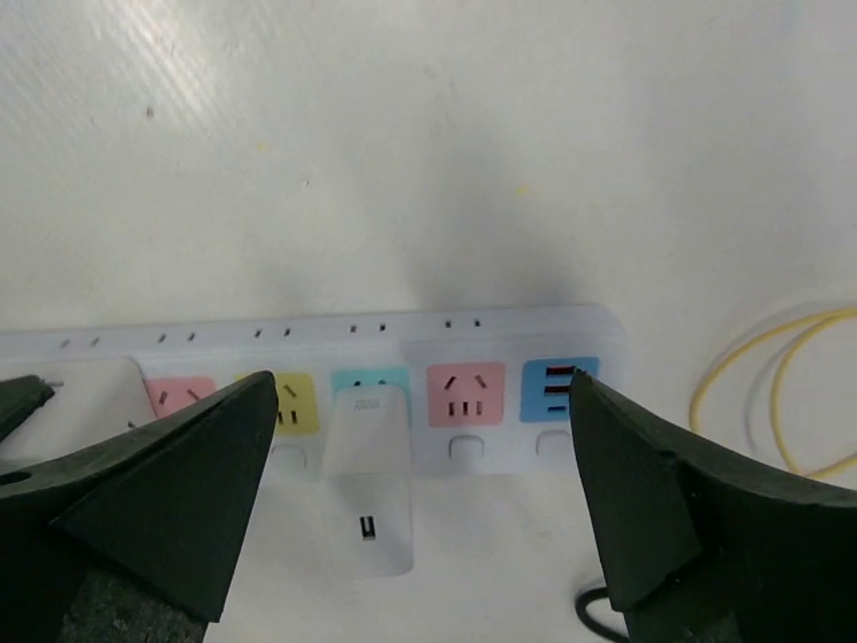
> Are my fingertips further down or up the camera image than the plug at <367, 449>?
The fingertips are further up in the camera image.
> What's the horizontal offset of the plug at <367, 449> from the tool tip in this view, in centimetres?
Just about 2.1 cm left.
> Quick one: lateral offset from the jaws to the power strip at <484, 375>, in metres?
0.024 m right.
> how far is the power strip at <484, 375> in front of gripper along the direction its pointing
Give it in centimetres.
4.7 cm ahead.
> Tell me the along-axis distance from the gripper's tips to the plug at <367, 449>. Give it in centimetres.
0.6 cm along the approach axis.
